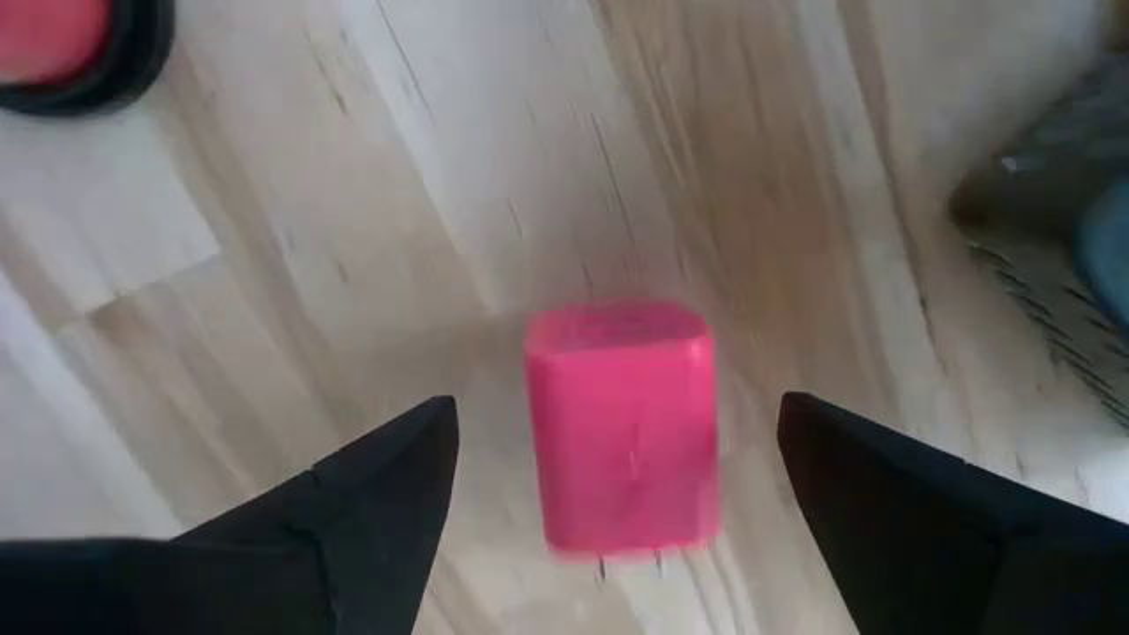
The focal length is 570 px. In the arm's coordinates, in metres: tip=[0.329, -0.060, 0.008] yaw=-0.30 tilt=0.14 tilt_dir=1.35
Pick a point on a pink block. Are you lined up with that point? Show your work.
Pink block: at (621, 424)
Spot straight below the gripper: (632, 412)
Gap right in the picture ~ -0.002 m
Gap up in the picture ~ 0.003 m
Picture right, in the arm's axes = (cos(yaw), sin(yaw)) = (cos(-0.30), sin(-0.30)) = (0.955, -0.296)
Picture up, in the arm's axes = (-sin(yaw), cos(yaw)) = (0.296, 0.955)
Move = gap right * picture right + gap up * picture up = -0.002 * (0.955, -0.296) + 0.003 * (0.296, 0.955) = (-0.001, 0.003) m
Target = tip + move = (0.329, -0.060) + (-0.001, 0.003) = (0.328, -0.057) m
Length of the move = sqrt((-0.001)**2 + 0.003**2) = 0.003 m
Lined up (within 0.02 m)? 0.003 < 0.02, so yes
